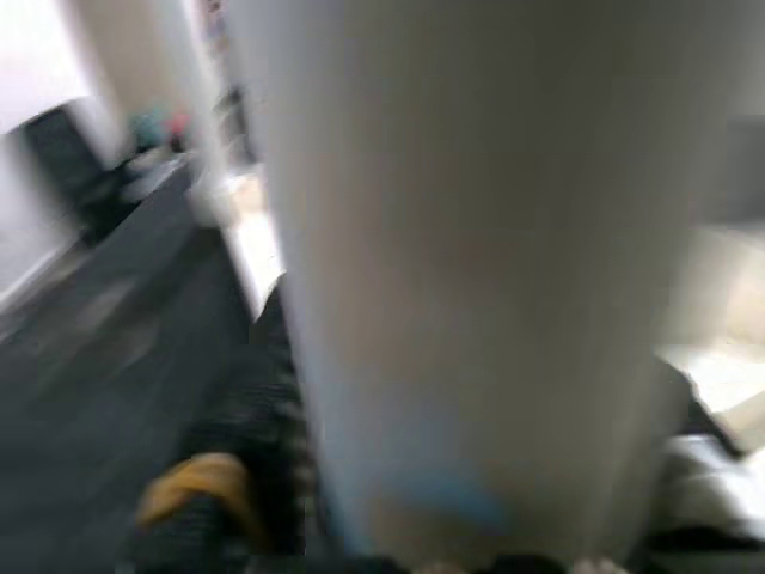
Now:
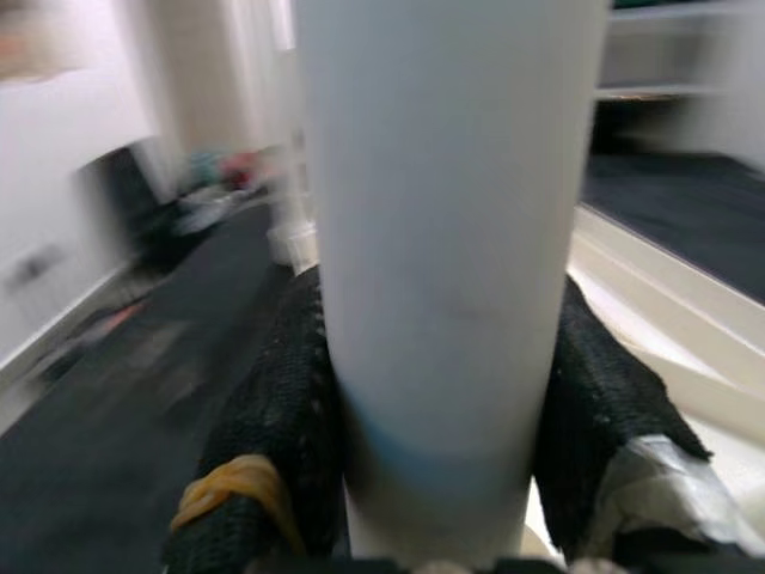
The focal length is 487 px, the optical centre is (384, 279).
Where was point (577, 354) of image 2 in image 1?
on the gripper
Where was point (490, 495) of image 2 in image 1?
on the gripper
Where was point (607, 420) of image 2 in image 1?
on the gripper
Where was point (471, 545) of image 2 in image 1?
on the gripper
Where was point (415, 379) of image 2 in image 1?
moved
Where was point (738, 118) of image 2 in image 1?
out of view
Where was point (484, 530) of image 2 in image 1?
on the gripper
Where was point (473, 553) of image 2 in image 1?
on the gripper
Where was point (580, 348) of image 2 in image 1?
on the gripper
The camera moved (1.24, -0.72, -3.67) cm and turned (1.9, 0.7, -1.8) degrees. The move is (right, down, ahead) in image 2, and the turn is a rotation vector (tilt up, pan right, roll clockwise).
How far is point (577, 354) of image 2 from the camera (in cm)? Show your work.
In image 1: it moves with the camera, so can't triangulate
Estimated depth ≈ 6.4 cm
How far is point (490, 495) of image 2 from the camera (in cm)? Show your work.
In image 1: it moves with the camera, so can't triangulate
Estimated depth ≈ 6.7 cm
